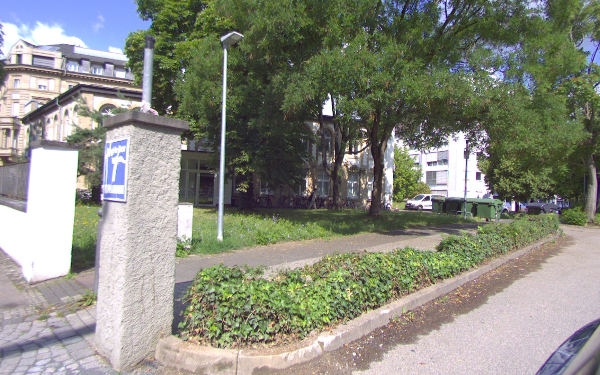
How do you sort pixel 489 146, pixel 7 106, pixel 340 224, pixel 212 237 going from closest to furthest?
pixel 212 237, pixel 340 224, pixel 489 146, pixel 7 106

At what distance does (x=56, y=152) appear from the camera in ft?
15.7

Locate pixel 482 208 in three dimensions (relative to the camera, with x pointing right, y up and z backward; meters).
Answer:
(11.83, -1.34, -22.63)

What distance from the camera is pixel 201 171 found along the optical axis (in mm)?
24038

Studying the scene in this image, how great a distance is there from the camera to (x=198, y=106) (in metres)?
13.3

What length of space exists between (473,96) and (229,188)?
18796 mm

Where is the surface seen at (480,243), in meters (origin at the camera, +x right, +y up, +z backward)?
(3.74, -1.11, -7.26)

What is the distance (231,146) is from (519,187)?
3432 centimetres

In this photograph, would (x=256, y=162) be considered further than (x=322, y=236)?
Yes

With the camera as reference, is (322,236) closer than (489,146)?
Yes

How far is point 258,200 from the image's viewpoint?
2740 centimetres

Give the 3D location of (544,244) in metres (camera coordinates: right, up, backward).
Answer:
(7.84, -1.75, -11.32)

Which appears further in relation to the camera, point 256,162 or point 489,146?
point 489,146

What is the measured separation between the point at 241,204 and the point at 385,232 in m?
10.2

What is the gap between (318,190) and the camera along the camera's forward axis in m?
30.1

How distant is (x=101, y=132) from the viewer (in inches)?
709

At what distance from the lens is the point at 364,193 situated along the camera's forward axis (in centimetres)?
3083

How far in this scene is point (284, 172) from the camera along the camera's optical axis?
14230 millimetres

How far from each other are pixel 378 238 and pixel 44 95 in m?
51.8

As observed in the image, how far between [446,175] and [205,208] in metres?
45.7

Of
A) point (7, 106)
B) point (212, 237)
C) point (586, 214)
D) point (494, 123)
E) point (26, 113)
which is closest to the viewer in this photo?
point (212, 237)

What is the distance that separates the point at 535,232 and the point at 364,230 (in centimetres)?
530

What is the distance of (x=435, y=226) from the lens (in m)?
14.3
